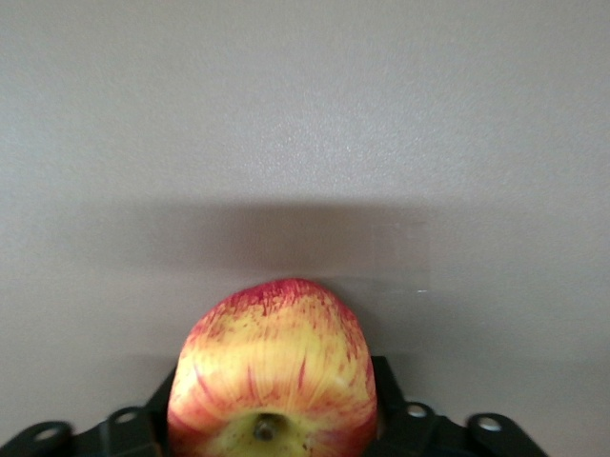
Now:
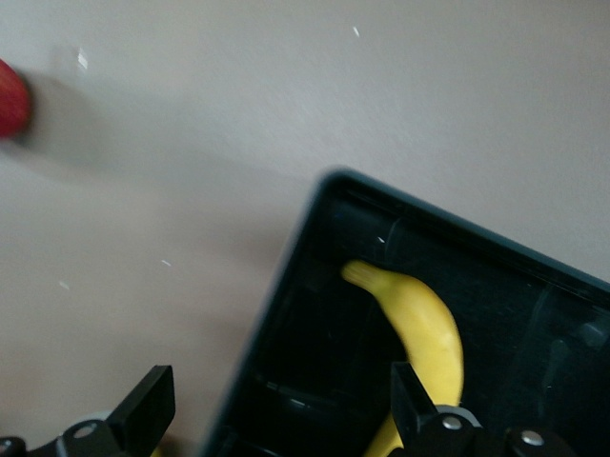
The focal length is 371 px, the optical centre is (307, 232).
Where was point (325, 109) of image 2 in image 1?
out of view
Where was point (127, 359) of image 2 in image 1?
out of view
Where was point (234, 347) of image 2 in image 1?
out of view
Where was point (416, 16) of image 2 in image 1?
out of view
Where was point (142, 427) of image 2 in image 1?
on the gripper
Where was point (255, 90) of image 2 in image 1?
out of view
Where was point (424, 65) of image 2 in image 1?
out of view
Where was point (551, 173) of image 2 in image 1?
out of view
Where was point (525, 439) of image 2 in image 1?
on the gripper
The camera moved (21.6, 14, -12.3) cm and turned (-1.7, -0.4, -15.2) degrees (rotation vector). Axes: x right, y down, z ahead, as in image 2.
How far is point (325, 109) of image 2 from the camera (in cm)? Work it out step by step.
Same point in image 1: out of view, so can't triangulate
Depth by eye: about 26.5 cm
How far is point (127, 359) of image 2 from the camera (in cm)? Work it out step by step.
Same point in image 1: out of view, so can't triangulate
Depth by eye: about 30.3 cm
